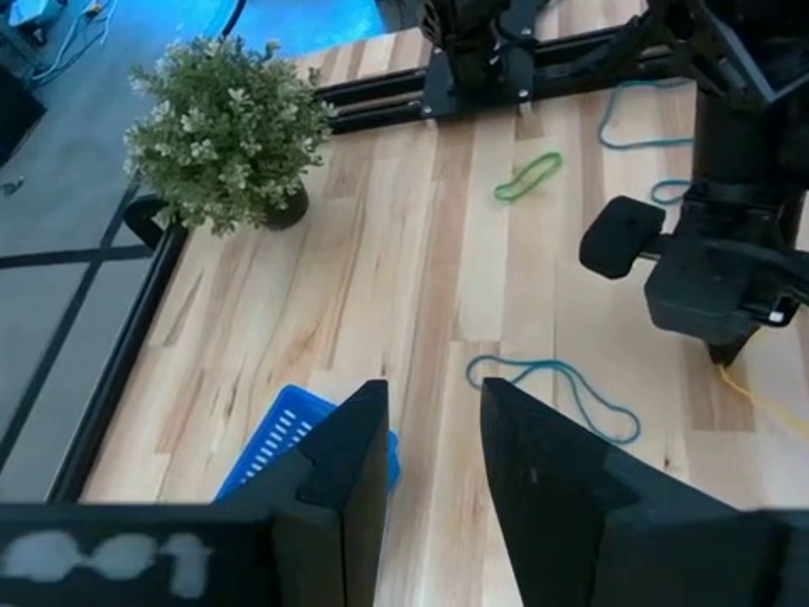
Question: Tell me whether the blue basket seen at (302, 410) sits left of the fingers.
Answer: yes

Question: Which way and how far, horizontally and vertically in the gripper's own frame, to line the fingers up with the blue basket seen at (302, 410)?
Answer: left by 0.084 m, then down by 0.180 m

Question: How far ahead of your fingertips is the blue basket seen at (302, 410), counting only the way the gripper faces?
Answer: 0.303 m

